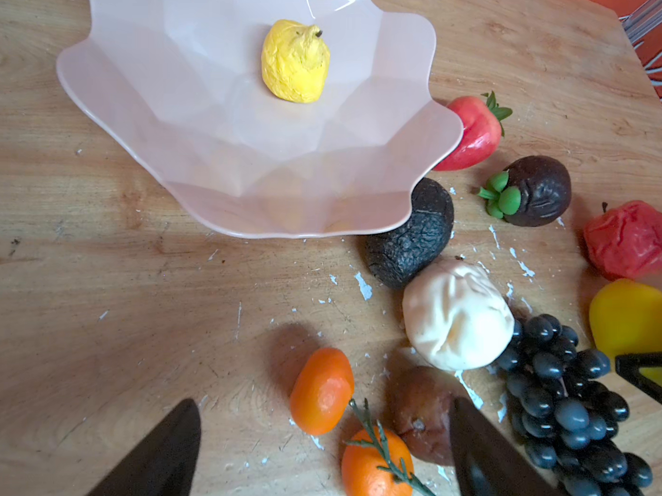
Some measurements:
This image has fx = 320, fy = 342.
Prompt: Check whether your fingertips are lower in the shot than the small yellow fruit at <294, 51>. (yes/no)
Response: Yes.

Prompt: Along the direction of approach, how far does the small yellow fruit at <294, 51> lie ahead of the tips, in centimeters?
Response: 20.1 centimeters.

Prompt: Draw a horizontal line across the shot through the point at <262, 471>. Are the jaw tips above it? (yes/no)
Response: Yes.

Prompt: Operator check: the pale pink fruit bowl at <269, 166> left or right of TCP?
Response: Left.

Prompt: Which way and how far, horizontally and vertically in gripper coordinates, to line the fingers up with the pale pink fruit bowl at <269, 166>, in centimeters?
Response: Left by 3.8 centimeters, then up by 2.3 centimeters.

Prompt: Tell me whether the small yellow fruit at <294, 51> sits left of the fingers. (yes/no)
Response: Yes.

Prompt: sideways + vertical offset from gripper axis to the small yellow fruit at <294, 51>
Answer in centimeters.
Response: Left by 1.9 centimeters, then up by 9.4 centimeters.

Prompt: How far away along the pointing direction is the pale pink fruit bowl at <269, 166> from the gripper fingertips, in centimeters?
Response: 17.1 centimeters.

